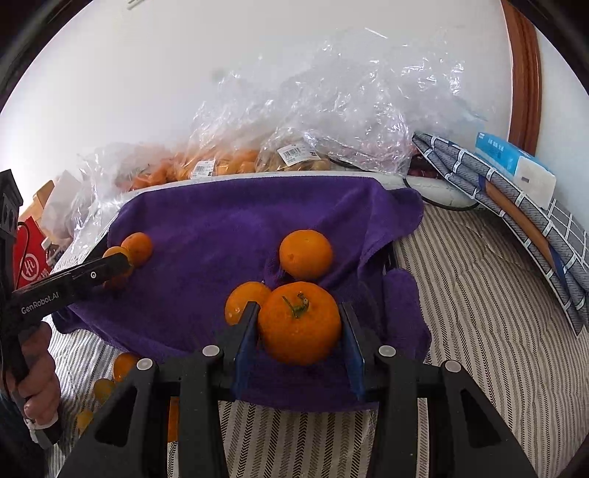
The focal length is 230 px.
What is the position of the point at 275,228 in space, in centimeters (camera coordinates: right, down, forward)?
(-2.3, -2.1, 21.8)

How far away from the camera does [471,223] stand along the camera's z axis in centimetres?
21.4

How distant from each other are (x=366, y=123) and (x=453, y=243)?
17.7 cm

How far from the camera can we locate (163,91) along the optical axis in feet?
1.049

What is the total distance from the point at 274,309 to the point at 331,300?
0.090 feet

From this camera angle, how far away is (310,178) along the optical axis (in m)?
0.238

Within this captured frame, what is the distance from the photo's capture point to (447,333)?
0.129 m

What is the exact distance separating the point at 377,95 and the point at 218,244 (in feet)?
0.818

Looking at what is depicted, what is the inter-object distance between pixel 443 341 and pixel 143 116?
24.53 inches

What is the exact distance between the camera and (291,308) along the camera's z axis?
101 mm

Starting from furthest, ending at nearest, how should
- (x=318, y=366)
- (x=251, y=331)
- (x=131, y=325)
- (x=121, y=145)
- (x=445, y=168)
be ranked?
(x=121, y=145) → (x=445, y=168) → (x=131, y=325) → (x=318, y=366) → (x=251, y=331)

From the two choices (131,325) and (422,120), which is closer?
(131,325)

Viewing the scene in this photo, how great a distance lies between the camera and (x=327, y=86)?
26.9cm

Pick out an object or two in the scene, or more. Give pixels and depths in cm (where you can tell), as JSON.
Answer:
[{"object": "green stem", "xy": [299, 309], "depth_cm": 10.0}, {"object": "blue tissue pack", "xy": [515, 166]}, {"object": "striped bedding", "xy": [460, 294], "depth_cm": 15.0}]

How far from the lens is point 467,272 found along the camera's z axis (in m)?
0.165

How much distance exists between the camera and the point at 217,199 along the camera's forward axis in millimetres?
262

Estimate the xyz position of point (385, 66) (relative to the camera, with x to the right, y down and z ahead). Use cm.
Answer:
(9.8, -20.7, 17.8)

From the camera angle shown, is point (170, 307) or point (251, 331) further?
point (170, 307)
